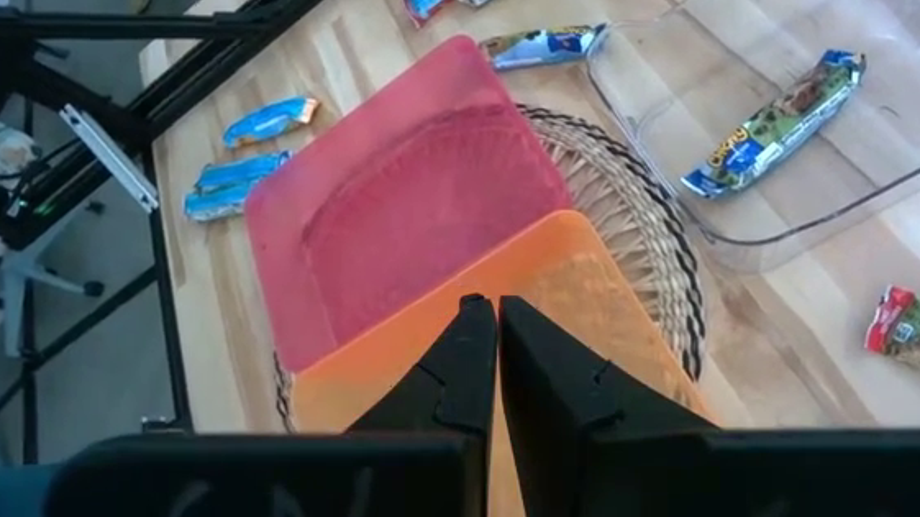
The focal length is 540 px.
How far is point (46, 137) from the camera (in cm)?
269.4
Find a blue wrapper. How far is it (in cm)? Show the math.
Location: (787, 122)
Edges: (764, 109), (797, 147)
Size in pixels = sqrt((797 - 764)^2 + (147 - 109)^2) = 50 px
True size ≈ 3.3 cm
Distance from the camera = focal length * true size / size in pixels = 540 * 3.3 / 50 = 35.6 cm
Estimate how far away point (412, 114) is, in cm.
49.7
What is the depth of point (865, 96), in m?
0.356
